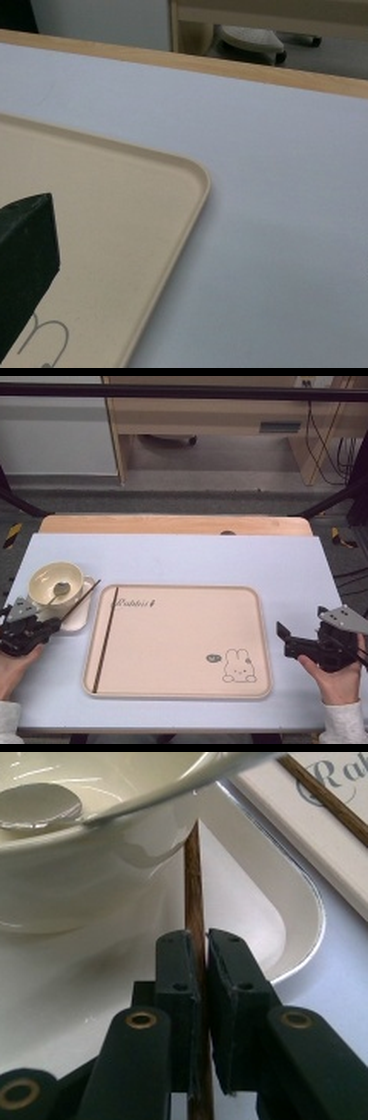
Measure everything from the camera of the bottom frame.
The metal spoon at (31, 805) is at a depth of 14.4 cm.
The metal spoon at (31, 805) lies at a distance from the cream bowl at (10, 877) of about 8.2 cm.
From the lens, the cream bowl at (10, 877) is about 7.7 cm away.
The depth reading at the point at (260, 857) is 15.0 cm.
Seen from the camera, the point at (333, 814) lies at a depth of 17.7 cm.
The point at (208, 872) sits 15.5 cm from the camera.
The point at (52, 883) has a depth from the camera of 8.3 cm.
